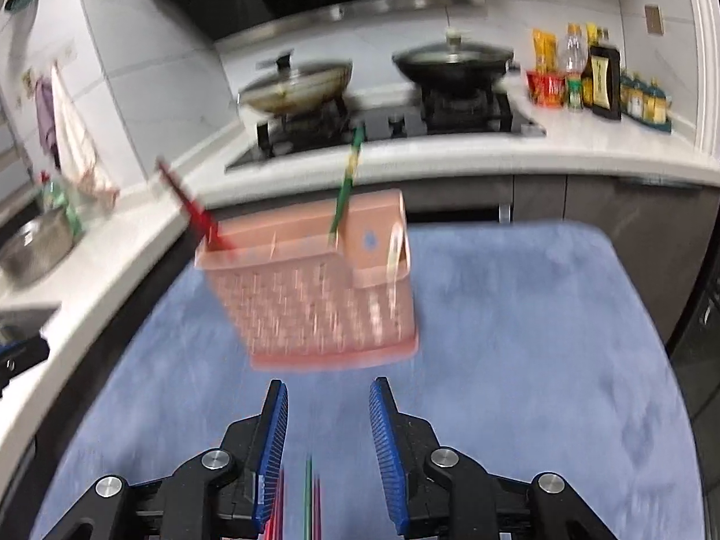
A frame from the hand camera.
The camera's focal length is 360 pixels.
To bring the pink perforated basket located at column 304, row 302 to the blue cloth located at column 539, row 367, is the motion to the right or to the left in the image?
A. left
B. right
B

Assess: is the pink perforated basket located at column 304, row 302 narrow enough for a finger spread of 10 centimeters?
A. Yes
B. No
B

